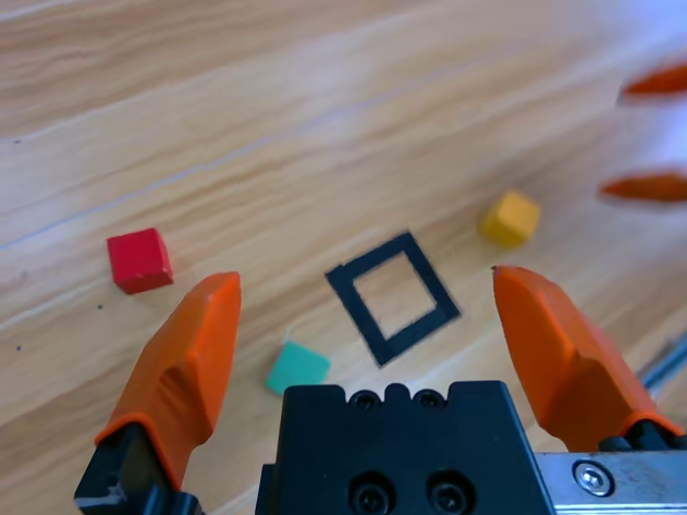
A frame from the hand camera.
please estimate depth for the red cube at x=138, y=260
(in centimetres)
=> 34.6 centimetres or so.
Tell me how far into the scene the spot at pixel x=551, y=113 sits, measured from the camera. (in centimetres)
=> That's 53.4 centimetres.
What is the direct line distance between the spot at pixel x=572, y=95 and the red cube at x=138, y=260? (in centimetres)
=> Roughly 54.8 centimetres.
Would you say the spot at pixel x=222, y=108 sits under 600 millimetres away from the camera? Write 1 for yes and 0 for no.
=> 1
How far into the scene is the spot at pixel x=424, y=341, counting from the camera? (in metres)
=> It's 0.408 metres away.
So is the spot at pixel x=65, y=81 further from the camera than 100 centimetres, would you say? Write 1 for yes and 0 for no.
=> 0
